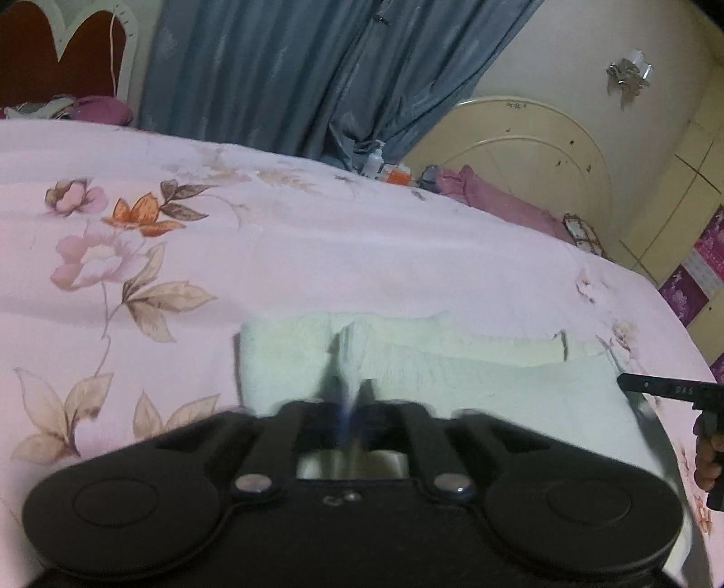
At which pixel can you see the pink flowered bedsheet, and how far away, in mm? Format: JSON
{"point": [316, 253], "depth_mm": 229}
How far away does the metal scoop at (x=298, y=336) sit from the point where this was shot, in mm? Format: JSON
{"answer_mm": null}
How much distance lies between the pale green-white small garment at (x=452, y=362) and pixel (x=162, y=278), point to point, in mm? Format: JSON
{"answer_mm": 172}
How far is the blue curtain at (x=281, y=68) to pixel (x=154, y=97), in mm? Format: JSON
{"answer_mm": 510}
